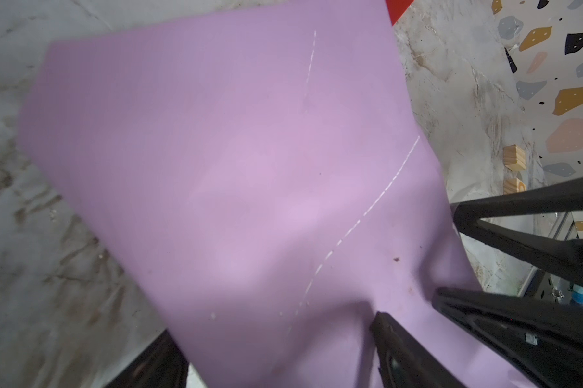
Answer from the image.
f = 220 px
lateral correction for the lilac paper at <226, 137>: Left.
